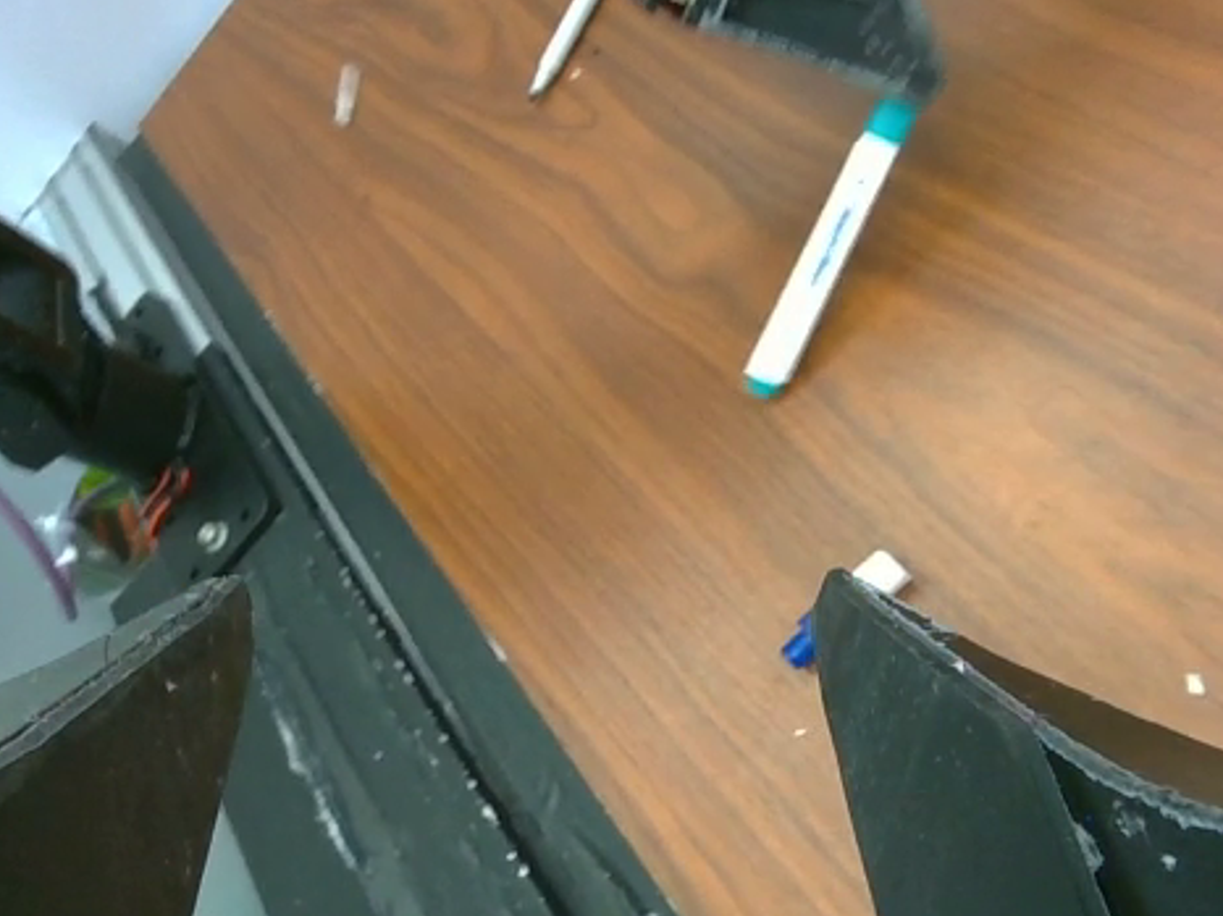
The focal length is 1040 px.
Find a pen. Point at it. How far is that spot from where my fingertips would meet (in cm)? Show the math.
Where the fingertips would meet: at (528, 597), depth ≈ 14.9 cm
Pen: at (825, 269), depth ≈ 35.1 cm
Ahead = object depth − fingertip depth = 35.1 − 14.9 = 20.2 cm
Right of the fingertips ≈ 9.9 cm
Down from the fingertips ≈ -8.7 cm
Distance = √(ahead² + right² + down²) = √(20.2² + 9.9² + (-8.7)²) = 24.1 cm
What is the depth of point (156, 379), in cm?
51.7
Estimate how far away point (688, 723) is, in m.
0.354
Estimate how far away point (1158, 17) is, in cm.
33.5
